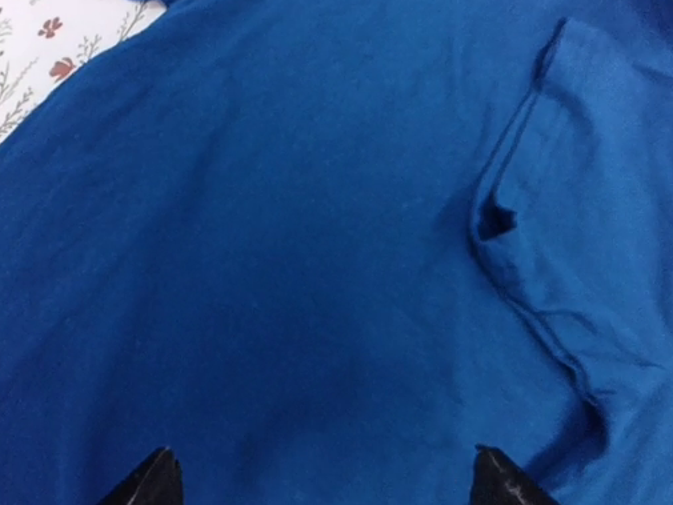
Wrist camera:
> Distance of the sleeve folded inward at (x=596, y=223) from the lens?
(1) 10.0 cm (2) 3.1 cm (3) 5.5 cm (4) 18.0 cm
(4)
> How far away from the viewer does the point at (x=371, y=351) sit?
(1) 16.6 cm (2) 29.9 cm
(1)
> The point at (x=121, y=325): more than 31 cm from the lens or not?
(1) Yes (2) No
(2)
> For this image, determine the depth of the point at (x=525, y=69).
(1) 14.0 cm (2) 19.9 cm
(2)
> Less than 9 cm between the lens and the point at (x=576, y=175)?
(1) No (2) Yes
(1)
